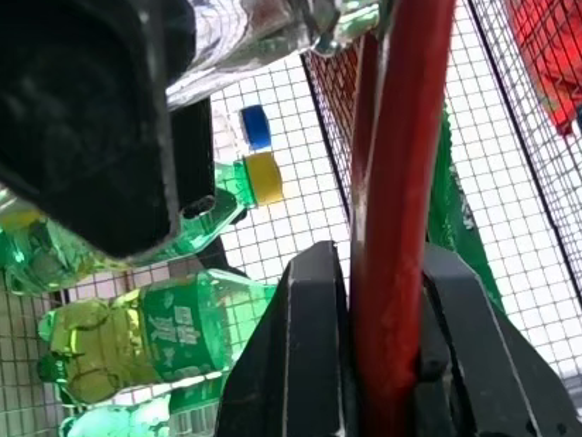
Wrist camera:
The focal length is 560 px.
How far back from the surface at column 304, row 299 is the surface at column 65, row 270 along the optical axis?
21.4 centimeters.
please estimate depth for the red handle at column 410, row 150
5.7 centimeters.
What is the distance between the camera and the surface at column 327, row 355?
6.4 centimeters.
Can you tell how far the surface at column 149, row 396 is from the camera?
31.3 centimeters.
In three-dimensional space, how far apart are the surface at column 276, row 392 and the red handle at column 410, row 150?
2.9 centimeters.
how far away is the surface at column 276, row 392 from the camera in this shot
6.1 centimeters.
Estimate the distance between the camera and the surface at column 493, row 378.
6.1 centimeters.
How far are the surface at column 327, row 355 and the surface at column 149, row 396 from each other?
27.6 centimeters.
